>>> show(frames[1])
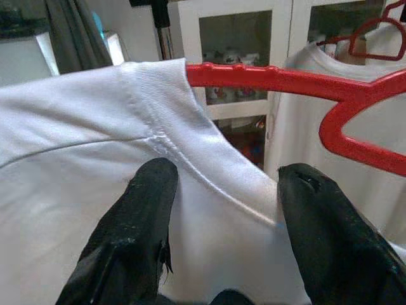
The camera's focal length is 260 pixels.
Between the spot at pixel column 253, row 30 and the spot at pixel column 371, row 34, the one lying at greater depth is the spot at pixel column 253, row 30.
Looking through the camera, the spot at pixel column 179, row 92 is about 9.6 cm away.
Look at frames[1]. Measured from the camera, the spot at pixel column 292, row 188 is 8.9 cm away.
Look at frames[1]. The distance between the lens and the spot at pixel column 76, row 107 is 10.4 cm.
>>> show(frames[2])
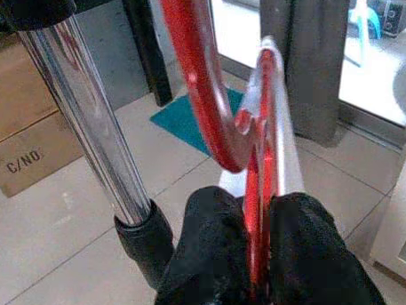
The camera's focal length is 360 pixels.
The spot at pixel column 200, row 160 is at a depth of 125.4 cm.
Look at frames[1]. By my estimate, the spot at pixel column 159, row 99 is 9.8 cm from the camera.
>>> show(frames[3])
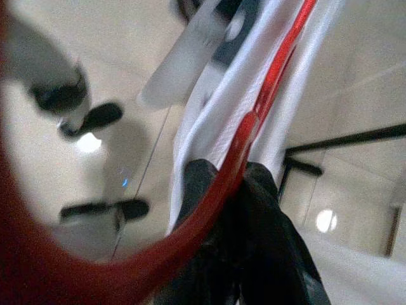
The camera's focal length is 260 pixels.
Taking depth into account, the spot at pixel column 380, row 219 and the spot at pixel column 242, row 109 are 103.5 cm apart.
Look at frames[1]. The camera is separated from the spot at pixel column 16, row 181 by 11.7 cm.
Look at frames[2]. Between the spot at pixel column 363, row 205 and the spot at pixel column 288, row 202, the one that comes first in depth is the spot at pixel column 288, row 202.
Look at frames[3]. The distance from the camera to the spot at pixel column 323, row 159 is 87.6 cm.
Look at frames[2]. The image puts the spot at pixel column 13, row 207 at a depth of 124.3 cm.
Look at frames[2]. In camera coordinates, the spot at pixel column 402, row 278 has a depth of 83.9 cm.
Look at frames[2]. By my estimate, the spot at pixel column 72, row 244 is 108.7 cm from the camera.
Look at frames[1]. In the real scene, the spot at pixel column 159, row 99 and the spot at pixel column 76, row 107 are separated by 3.5 cm, point to point.
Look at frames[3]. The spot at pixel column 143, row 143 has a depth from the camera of 76.1 cm.
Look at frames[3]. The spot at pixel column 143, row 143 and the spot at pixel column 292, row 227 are 72.2 cm apart.
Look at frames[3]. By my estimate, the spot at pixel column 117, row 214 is 49.3 cm from the camera.
